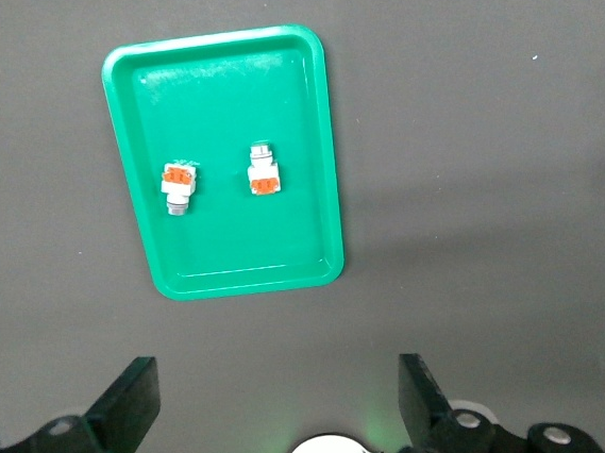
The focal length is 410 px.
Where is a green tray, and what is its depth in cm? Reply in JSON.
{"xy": [192, 100], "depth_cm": 52.2}
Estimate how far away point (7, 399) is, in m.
0.66
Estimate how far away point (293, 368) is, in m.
0.65
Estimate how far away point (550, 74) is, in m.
0.52
